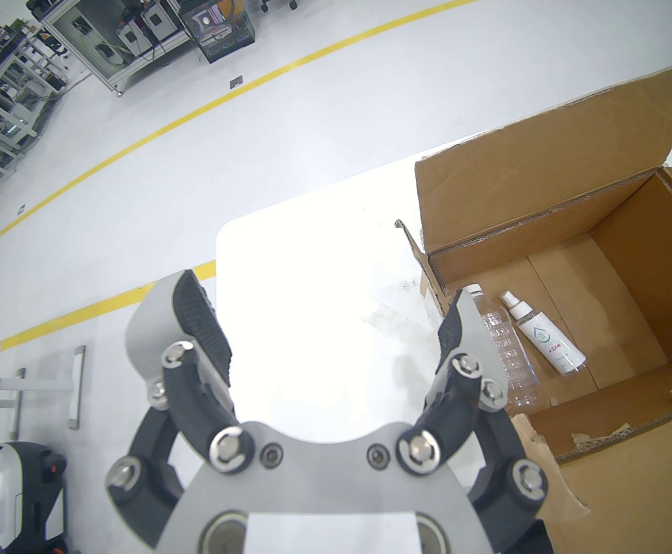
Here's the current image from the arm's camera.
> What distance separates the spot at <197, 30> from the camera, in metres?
1.973 metres from the camera.
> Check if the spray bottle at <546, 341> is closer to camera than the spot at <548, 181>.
nope
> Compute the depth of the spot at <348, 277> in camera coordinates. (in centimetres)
It's about 49.1 centimetres away.
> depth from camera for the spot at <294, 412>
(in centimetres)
The depth is 44.0 centimetres.
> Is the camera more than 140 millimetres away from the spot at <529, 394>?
yep
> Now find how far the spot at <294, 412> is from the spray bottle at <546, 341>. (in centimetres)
Around 40.8 centimetres.
